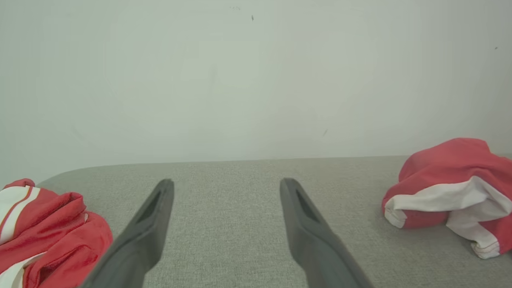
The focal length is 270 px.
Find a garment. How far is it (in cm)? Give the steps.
Position in the image: (465, 163)
Endpoints: (475, 254), (510, 159)
Span in pixels = sqrt((510 - 475)^2 + (254 - 159)^2) = 101 px
Physical span: about 9.8 cm
Depth = focal length * physical span / span in pixels = 270 * 9.8 / 101 = 26.2 cm
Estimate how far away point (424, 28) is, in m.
0.556
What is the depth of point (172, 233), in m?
0.300
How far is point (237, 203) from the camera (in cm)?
34.4
